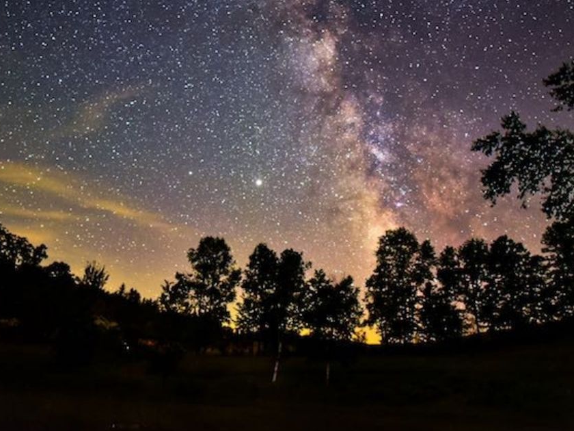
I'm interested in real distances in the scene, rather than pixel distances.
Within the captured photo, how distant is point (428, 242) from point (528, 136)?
5513 centimetres

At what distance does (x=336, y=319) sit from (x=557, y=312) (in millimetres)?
35649

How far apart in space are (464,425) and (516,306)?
53.6 metres

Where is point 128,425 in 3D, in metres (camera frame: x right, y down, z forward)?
(-4.09, 5.41, 12.74)

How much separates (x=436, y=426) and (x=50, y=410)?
40.3 feet

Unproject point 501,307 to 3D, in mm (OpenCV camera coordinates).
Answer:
(27706, 11897, 65481)

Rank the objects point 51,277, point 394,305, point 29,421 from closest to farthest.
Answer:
1. point 29,421
2. point 51,277
3. point 394,305

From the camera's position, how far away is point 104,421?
1342 cm

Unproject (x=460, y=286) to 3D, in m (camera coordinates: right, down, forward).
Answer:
(22.85, 9.43, 66.56)

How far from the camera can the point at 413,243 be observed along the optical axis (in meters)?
64.5

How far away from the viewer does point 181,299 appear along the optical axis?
7043 cm

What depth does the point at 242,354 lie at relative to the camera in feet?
186

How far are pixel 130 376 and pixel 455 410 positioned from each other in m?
18.7

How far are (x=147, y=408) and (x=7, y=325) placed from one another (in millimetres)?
32428

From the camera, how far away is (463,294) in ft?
218

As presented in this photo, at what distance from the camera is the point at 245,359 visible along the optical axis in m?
45.7

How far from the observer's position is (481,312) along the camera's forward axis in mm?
65765

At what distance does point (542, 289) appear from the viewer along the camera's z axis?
65.4m

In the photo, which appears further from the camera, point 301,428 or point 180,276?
point 180,276

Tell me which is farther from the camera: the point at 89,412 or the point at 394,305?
the point at 394,305

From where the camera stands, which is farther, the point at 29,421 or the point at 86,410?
the point at 86,410

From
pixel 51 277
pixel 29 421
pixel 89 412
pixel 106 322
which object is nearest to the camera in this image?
pixel 29 421

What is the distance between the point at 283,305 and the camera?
7278 cm
